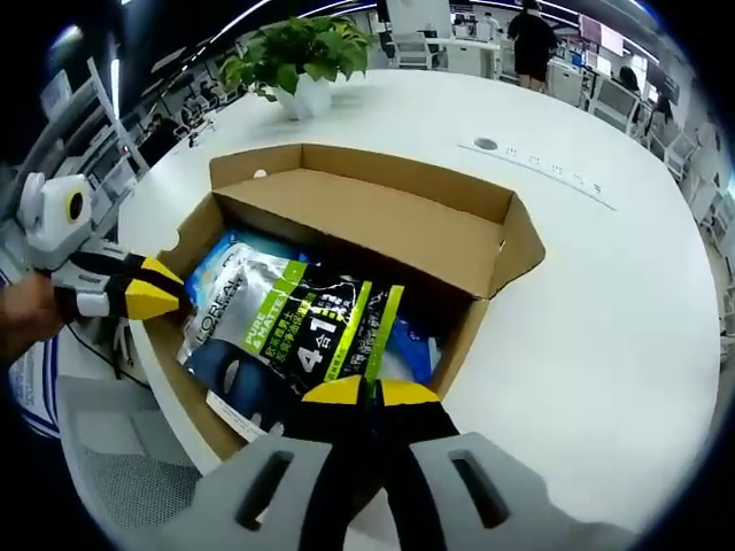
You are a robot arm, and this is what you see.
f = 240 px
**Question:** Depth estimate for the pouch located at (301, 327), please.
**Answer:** 14.4 centimeters

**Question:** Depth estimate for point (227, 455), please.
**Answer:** 9.1 centimeters

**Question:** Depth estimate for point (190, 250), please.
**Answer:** 22.6 centimeters

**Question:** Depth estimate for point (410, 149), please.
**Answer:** 34.7 centimeters

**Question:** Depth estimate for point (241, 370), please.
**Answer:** 13.5 centimeters

